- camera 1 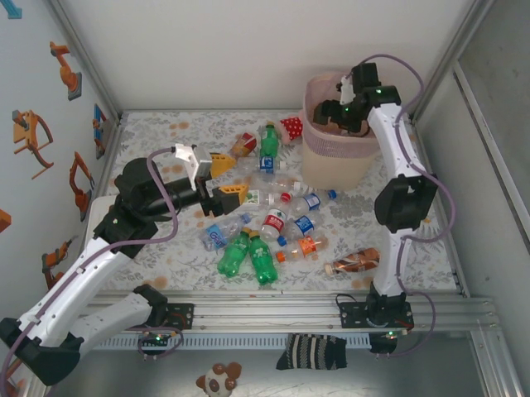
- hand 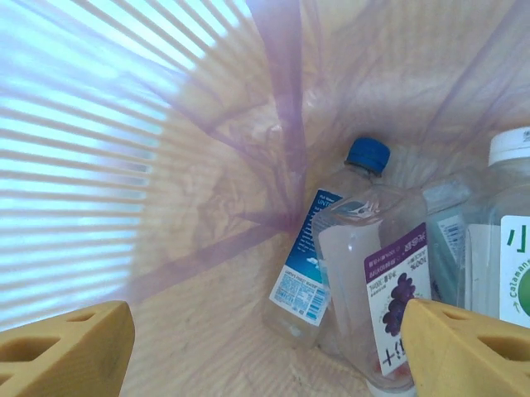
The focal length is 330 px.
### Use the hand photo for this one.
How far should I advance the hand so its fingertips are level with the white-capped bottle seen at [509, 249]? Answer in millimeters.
67 mm

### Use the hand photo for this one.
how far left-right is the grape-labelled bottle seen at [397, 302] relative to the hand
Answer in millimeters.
80 mm to the right

